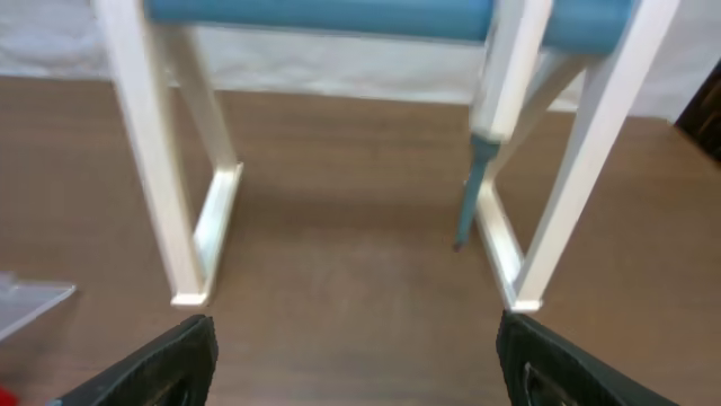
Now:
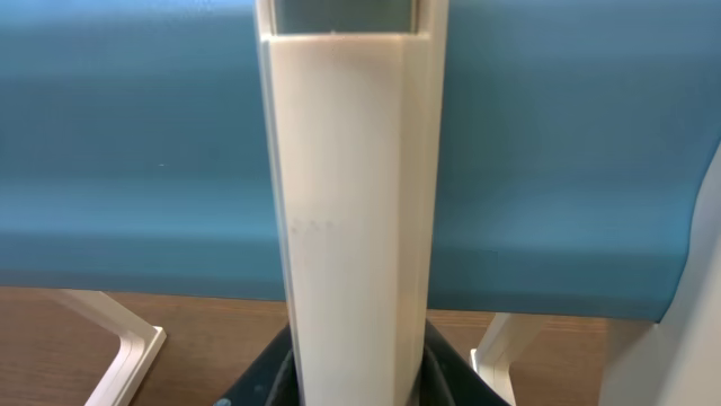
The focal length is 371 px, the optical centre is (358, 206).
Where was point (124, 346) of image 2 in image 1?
[220, 167]
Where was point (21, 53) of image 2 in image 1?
out of view
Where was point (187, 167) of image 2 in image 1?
out of view
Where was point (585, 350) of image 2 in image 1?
[541, 178]
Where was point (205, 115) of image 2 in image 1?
out of view
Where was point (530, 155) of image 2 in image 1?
out of view
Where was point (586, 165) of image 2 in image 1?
out of view
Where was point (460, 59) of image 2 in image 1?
out of view
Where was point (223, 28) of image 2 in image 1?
out of view
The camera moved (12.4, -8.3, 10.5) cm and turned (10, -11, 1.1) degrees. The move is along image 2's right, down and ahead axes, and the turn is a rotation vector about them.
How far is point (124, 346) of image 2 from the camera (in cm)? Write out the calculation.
In image 1: (220, 167)
Lens distortion: small
With the camera's turn undone = (220, 167) rotated by (-10, 11, -1.1) degrees = (297, 234)
Shift in x = 297 - 124 = 173 px
Pixels from centre = 297 - 358 = -61 px
Depth = (focal length * move right - pixels from centre * move ahead) / shift = (371 * 12.4 - (-61) * 10.5) / 173 = (4600.4 - (-640.5)) / 173 = 5240.9 / 173 = 30.3 cm
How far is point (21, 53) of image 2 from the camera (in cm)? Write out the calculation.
In image 1: out of view, so can't triangulate
Depth by eye ≈ 8.3 cm
